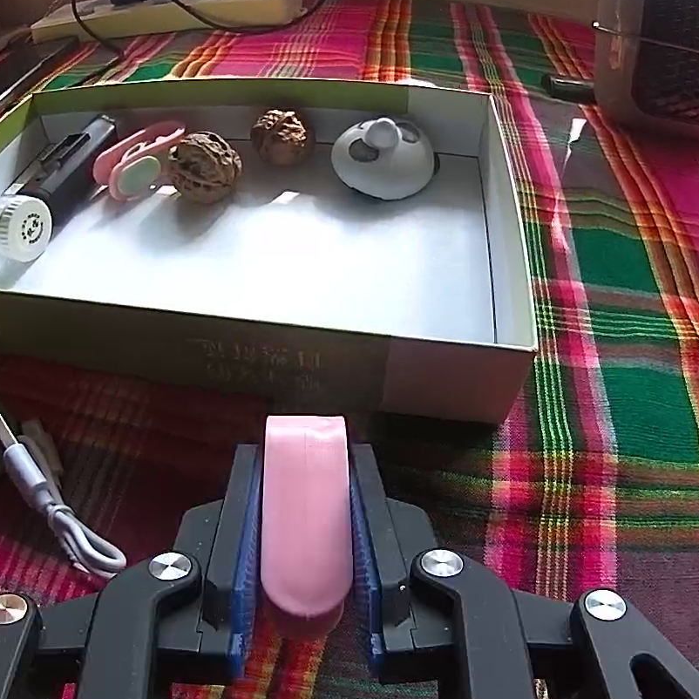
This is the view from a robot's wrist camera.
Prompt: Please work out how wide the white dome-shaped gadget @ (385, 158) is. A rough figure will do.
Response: 0.04m

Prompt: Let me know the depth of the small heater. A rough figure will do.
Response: 0.20m

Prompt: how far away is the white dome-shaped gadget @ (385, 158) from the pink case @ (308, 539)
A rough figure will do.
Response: 0.16m

